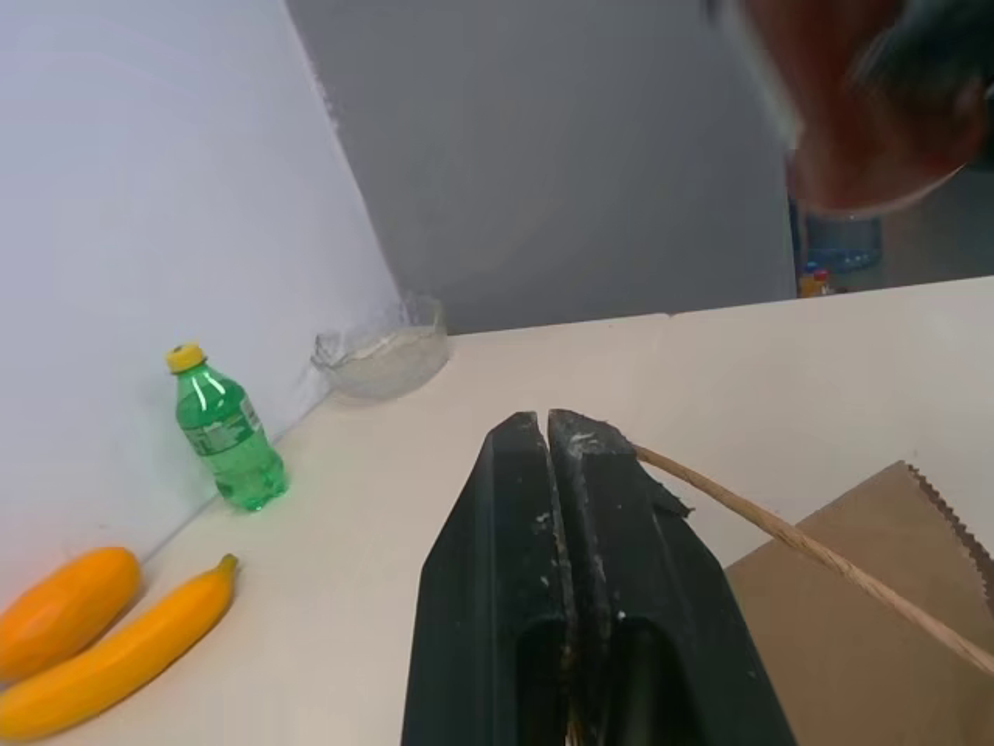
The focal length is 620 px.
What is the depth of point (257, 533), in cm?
53.6
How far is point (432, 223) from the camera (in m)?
0.829
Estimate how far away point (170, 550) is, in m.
0.552
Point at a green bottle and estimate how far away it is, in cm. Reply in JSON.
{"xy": [227, 432], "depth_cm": 53.0}
